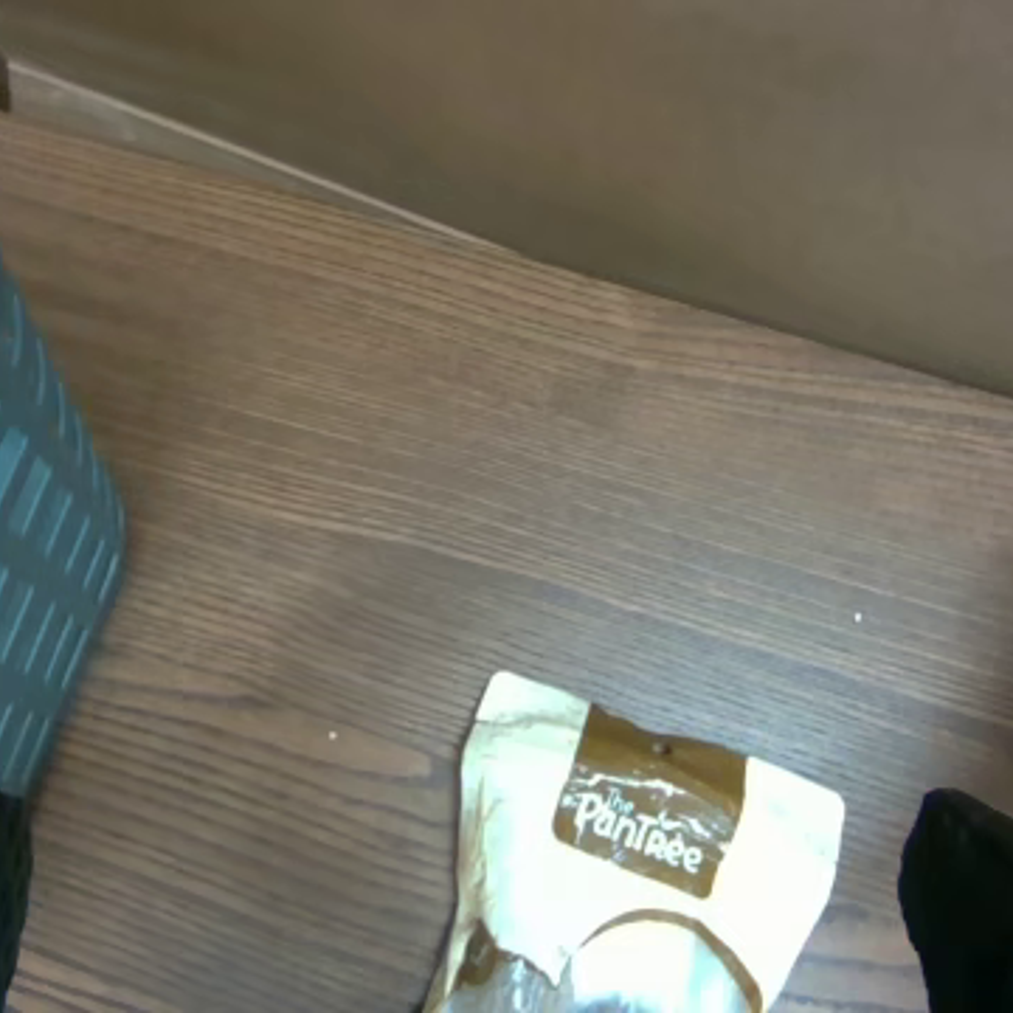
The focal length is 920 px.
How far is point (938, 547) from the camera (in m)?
0.425
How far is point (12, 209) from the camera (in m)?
0.485
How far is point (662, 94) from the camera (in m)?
0.377
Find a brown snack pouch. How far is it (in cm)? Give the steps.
Location: (651, 845)
Opposite edges: (459, 840), (827, 893)
Size in the image = √((827 - 459)² + (893 - 840)²) = 372 px
Actual size ≈ 14.8 cm
Distance = focal length · actual size / size in the image = 920 · 14.8 / 372 = 36.6 cm
